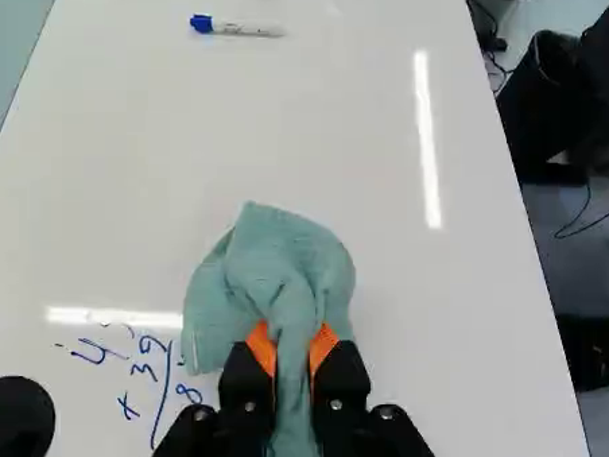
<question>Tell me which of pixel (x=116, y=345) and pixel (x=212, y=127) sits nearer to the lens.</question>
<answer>pixel (x=116, y=345)</answer>
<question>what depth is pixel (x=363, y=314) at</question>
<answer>30.4 centimetres</answer>
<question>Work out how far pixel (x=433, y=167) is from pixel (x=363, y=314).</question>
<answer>19.7 centimetres</answer>
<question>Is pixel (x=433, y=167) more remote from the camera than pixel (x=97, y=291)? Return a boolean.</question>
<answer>true</answer>
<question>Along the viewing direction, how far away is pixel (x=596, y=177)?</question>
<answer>145.1 centimetres</answer>
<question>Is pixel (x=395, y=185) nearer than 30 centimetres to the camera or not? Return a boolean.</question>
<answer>false</answer>
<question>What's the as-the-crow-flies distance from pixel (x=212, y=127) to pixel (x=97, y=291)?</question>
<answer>22.3 centimetres</answer>
